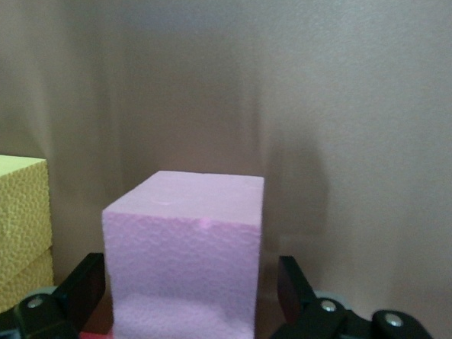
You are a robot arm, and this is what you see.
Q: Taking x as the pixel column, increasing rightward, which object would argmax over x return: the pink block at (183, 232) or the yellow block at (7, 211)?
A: the pink block
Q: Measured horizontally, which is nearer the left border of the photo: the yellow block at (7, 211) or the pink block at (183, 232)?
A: the yellow block
